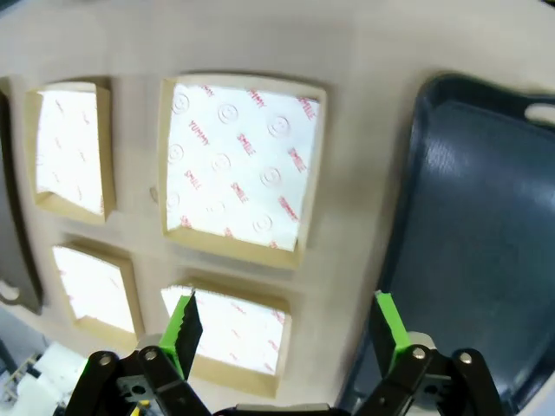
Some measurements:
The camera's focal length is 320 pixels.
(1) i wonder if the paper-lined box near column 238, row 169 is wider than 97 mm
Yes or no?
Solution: yes
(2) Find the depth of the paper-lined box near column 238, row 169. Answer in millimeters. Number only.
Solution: 271
